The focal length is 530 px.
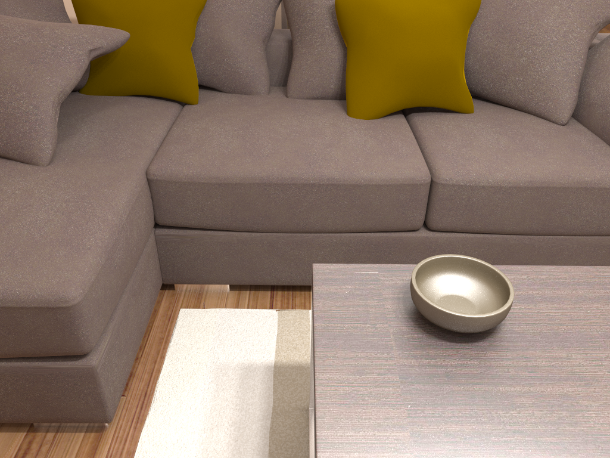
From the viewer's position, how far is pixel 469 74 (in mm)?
2334

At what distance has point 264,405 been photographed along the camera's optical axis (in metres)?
1.65

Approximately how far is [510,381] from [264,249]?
1.12 metres

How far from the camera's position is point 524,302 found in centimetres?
123

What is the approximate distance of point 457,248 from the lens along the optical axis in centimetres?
198

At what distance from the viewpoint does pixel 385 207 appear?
1.87 meters

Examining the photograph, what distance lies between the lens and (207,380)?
5.68 feet

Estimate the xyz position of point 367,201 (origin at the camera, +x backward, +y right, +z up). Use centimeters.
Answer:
(-186, 22, 10)

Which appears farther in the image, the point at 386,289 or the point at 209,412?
the point at 209,412

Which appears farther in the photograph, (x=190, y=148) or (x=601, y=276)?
(x=190, y=148)

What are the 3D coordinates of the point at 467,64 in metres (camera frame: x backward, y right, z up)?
(-2.31, 0.71, 0.72)

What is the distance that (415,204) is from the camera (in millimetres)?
1872

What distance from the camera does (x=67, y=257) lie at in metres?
1.39

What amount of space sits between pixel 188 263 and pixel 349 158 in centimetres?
73

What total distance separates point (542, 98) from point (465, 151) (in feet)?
1.57

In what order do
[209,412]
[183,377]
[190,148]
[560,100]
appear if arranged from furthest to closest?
1. [560,100]
2. [190,148]
3. [183,377]
4. [209,412]

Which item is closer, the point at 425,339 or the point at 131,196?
the point at 425,339

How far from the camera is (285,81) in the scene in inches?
104

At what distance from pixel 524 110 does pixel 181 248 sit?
152 centimetres

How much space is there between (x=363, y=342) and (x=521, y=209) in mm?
1043

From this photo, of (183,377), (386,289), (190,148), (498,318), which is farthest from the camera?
(190,148)

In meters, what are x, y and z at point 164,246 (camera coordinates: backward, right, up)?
(-1.97, -0.53, -0.07)

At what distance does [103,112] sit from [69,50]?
349 mm
